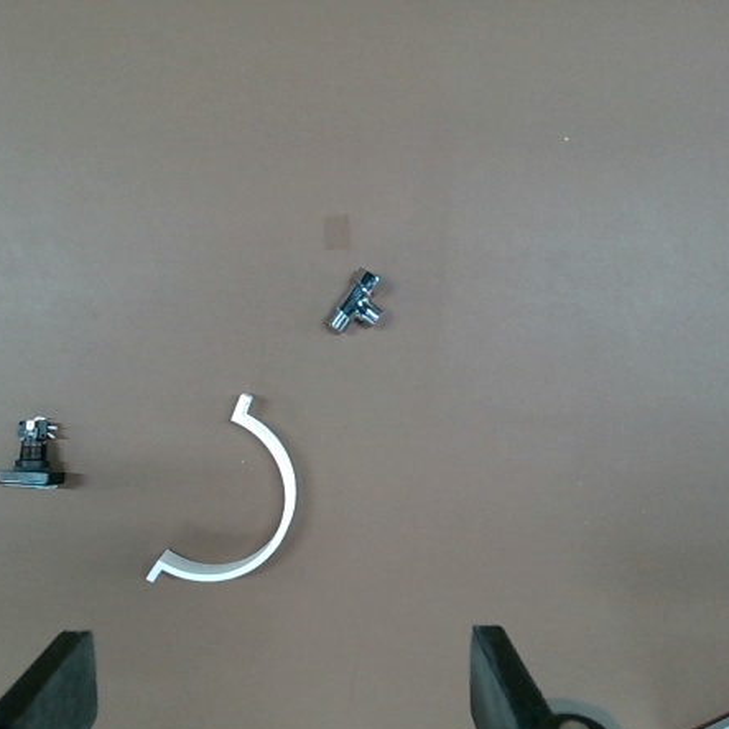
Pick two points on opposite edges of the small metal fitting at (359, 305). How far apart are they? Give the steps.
Actual size ≈ 3.5 cm
Opposite edges: (345, 297), (379, 318)
Size in pixels = √((379 - 345)² + (318 - 297)²) = 40 px
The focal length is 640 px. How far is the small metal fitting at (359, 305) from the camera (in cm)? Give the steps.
Distance from the camera = focal length × actual size / size in pixels = 640 × 3.5 / 40 = 56.0 cm
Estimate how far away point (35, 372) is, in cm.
59.5
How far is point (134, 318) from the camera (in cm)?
58.6
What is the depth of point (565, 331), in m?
0.565
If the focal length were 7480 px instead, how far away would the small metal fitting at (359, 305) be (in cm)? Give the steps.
Distance from the camera = focal length × actual size / size in pixels = 7480 × 3.5 / 40 = 654.5 cm
